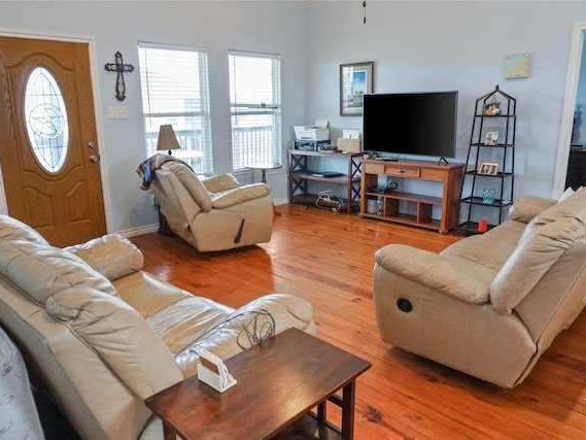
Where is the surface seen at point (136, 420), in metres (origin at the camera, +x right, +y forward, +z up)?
(-0.44, 1.25, -0.57)

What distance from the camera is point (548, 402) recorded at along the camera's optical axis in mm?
2100

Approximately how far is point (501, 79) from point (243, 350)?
174 inches

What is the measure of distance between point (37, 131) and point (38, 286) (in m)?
3.52

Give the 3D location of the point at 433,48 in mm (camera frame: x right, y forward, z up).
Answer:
(1597, 5092, 1952)

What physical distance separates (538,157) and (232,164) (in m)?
3.49

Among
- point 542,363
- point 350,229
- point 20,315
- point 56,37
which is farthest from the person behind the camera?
point 350,229

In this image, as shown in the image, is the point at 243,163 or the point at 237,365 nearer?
the point at 237,365

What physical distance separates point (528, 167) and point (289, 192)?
3.12 meters

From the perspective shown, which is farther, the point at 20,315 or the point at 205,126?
the point at 205,126

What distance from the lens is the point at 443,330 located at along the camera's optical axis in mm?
2156

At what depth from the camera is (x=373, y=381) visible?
2261 mm

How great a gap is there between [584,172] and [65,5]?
6288 millimetres

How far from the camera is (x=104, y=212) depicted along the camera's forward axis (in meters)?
4.66

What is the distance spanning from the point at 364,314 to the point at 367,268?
0.91 meters

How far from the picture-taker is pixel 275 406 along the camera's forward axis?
114 cm

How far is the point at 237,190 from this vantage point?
162 inches

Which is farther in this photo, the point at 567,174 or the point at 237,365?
the point at 567,174

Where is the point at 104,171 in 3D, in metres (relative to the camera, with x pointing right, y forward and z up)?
(-1.96, 4.57, 0.50)

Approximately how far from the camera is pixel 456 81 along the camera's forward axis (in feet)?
16.3

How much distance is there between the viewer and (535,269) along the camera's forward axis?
1772mm

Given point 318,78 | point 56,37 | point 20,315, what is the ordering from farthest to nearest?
point 318,78 → point 56,37 → point 20,315

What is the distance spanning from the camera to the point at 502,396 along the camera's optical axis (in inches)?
84.5
